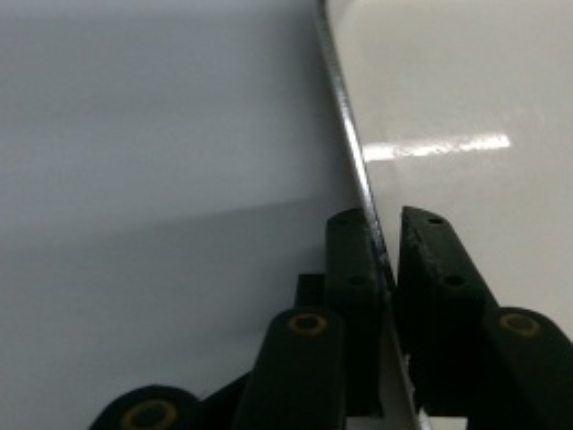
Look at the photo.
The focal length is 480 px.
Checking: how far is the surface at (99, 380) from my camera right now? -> 0.104 metres
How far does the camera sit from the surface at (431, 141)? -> 0.124 metres
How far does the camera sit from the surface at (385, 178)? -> 0.117 metres
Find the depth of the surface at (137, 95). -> 0.118 metres
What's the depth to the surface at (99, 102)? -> 0.116 metres
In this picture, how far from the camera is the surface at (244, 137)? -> 0.121 metres
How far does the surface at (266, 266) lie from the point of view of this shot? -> 0.115 metres
